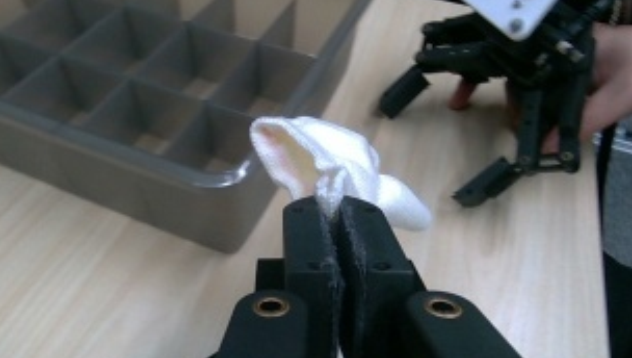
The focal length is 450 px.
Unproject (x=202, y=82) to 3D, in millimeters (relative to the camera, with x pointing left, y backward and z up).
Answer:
(95, -376, 80)

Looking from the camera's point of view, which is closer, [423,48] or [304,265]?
[304,265]

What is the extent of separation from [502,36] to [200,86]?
0.23 m

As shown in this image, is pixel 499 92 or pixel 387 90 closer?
pixel 387 90

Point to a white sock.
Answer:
(331, 169)

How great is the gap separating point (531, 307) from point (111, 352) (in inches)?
9.34

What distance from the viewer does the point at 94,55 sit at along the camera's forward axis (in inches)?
13.39

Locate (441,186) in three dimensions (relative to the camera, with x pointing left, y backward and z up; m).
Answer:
(-0.088, -0.323, -0.006)

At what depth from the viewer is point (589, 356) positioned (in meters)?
0.25

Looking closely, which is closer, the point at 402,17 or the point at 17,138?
the point at 17,138

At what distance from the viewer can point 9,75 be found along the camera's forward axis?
1.103ft

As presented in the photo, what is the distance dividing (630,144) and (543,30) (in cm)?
137.0

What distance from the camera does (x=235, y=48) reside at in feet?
1.12

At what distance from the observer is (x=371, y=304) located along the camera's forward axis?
78 mm

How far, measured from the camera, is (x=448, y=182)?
0.33 metres

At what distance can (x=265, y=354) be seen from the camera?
5.9 cm

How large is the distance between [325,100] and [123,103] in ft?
0.47

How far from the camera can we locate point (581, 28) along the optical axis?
267mm
